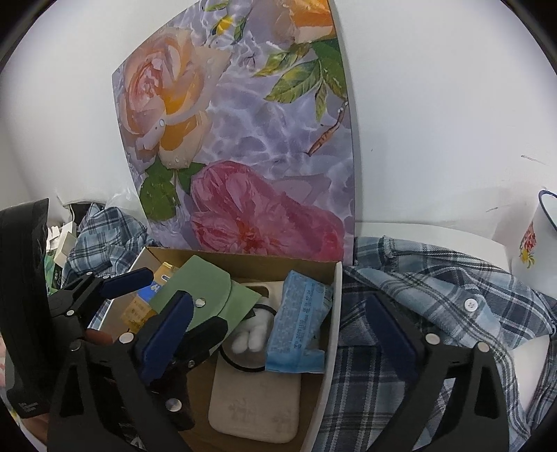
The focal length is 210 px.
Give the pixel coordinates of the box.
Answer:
(329, 313)

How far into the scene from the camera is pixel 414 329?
69 millimetres

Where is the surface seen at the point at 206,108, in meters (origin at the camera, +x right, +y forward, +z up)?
(-0.062, 0.158, 0.109)

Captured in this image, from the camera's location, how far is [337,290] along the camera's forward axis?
143 mm

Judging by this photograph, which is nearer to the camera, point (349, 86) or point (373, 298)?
point (373, 298)

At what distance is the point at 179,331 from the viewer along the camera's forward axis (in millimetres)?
86

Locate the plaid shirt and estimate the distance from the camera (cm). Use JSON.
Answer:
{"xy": [435, 299], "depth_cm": 12.0}

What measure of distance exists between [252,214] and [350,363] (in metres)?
0.16

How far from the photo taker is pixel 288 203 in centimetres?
17.9

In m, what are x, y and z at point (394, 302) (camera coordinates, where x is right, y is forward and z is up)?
(0.090, 0.142, -0.055)

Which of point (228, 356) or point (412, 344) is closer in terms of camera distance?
point (412, 344)

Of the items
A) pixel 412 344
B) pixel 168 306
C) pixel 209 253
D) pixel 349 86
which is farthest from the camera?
pixel 209 253

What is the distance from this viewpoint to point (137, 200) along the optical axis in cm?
36.3

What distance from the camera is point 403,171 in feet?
0.63

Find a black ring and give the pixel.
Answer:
(240, 361)

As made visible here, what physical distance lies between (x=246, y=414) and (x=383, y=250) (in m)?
0.18

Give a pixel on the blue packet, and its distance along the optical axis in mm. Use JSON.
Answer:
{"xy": [300, 321], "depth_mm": 134}

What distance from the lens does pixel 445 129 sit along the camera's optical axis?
0.14 metres

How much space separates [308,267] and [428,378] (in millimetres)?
134

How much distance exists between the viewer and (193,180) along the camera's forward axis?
0.21 m

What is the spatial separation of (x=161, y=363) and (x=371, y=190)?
239 mm
